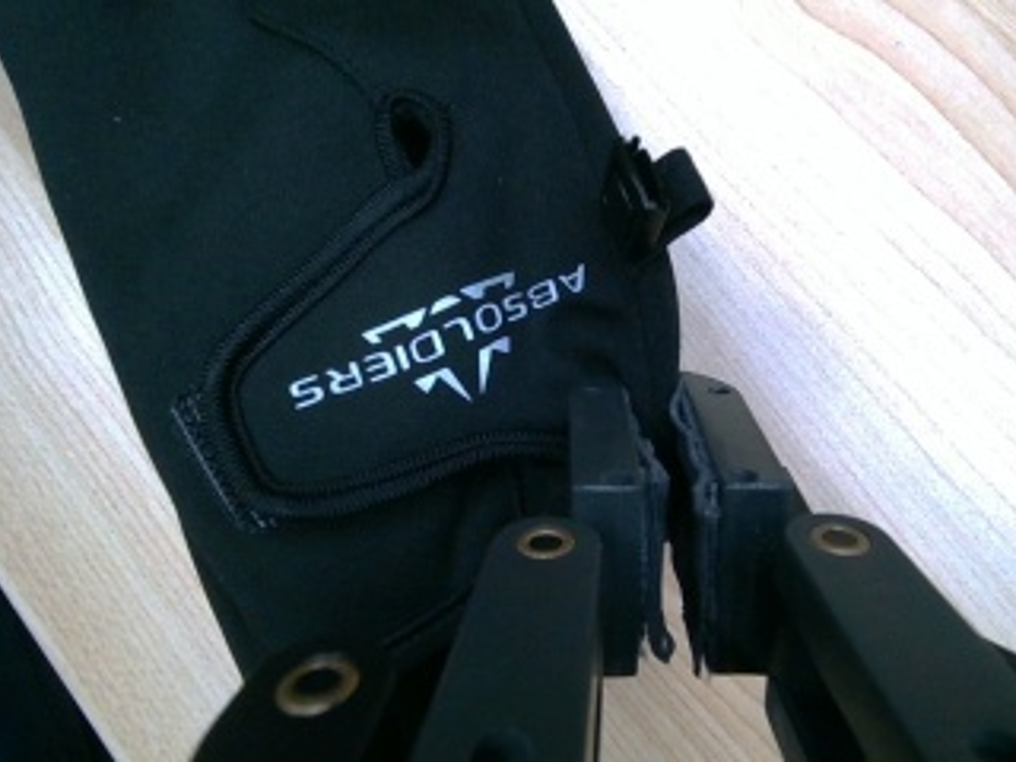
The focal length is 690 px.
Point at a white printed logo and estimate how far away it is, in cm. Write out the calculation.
Position in the image: (414, 341)
Edges: (426, 307), (467, 400)
Apparent span = √((467 - 426)² + (400 - 307)²) = 102 px
Real span ≈ 1.4 cm
Distance = focal length × real span / apparent span = 690 × 1.4 / 102 = 9.5 cm
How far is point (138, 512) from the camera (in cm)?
14.7
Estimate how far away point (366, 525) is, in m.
0.09
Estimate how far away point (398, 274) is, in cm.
9.5
